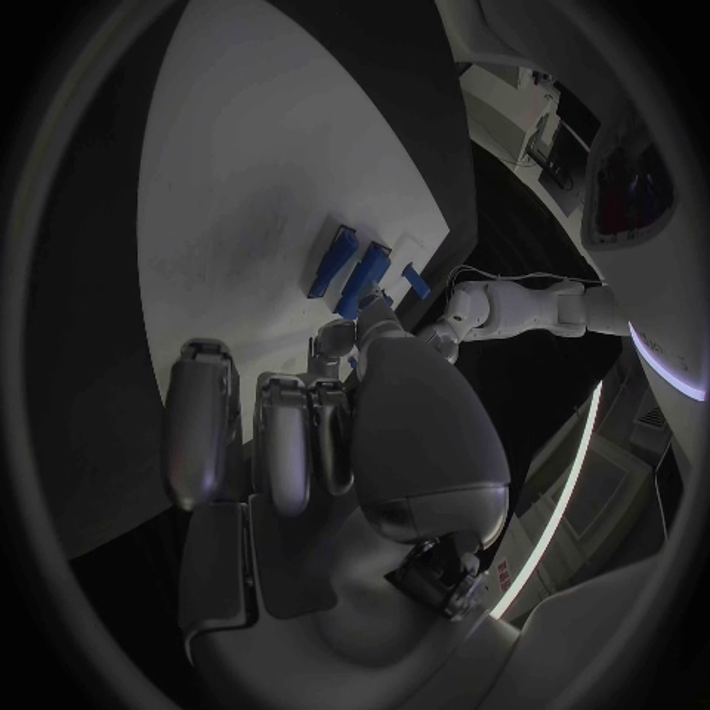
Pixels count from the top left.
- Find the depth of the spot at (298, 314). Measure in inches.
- 7.4 inches
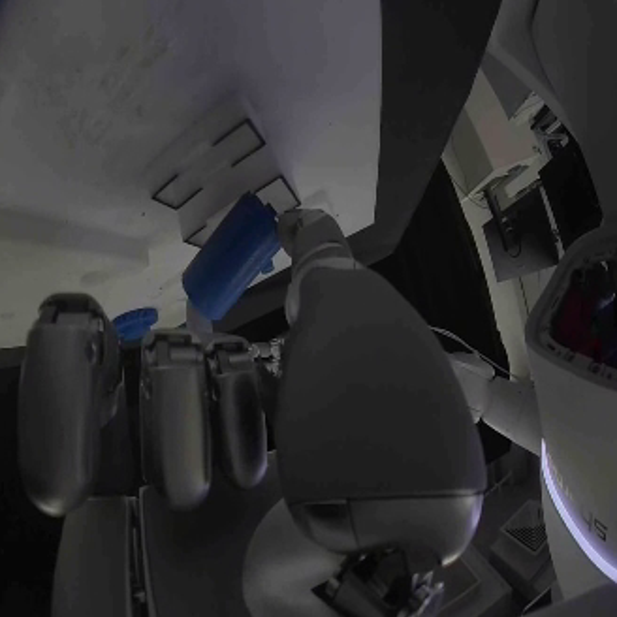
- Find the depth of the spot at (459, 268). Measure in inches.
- 49.4 inches
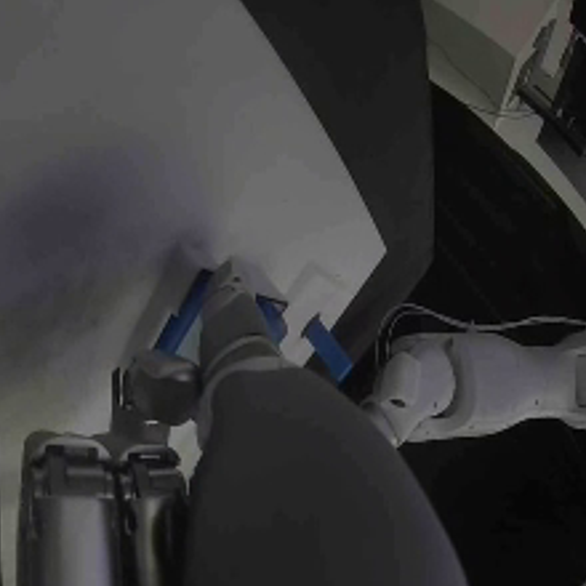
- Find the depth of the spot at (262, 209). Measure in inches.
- 6.7 inches
